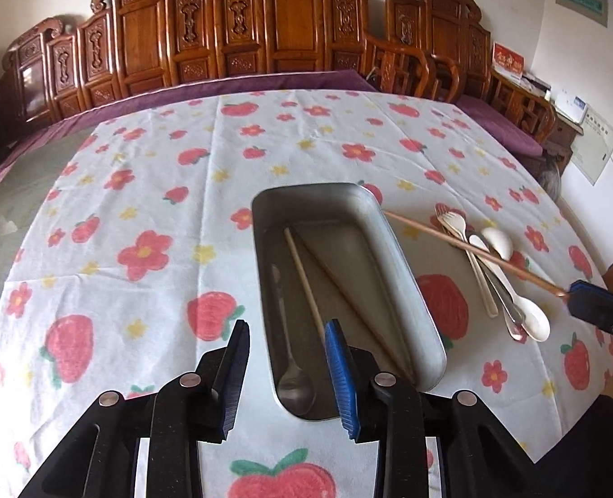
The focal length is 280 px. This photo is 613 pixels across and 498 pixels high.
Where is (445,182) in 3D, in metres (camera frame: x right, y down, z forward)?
(0.222, -0.106, 0.393)

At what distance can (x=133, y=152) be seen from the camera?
1.340ft

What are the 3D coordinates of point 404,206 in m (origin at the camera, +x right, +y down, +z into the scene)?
(0.128, -0.056, 0.345)

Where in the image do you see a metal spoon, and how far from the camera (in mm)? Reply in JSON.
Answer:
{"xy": [296, 384], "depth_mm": 196}

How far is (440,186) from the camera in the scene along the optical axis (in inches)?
15.14

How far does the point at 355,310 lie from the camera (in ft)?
0.805

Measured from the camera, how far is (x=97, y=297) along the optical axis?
231 mm

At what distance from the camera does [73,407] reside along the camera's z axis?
154 millimetres

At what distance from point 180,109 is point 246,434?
24.80 inches

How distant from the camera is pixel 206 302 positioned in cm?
24.2

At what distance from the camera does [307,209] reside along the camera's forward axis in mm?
293

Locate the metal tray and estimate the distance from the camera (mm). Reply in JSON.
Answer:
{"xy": [410, 294], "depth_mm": 214}

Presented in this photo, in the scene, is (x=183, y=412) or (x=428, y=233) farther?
(x=428, y=233)

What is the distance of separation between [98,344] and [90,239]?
0.154 meters

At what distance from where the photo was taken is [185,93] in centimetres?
89.9

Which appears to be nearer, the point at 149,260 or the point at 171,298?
the point at 171,298

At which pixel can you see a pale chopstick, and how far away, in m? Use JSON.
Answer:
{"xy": [305, 288], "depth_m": 0.258}

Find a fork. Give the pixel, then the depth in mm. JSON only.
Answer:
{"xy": [452, 222], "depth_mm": 299}

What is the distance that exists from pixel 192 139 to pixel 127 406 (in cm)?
46.4

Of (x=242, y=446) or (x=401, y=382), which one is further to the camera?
(x=242, y=446)

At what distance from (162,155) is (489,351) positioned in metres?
0.528
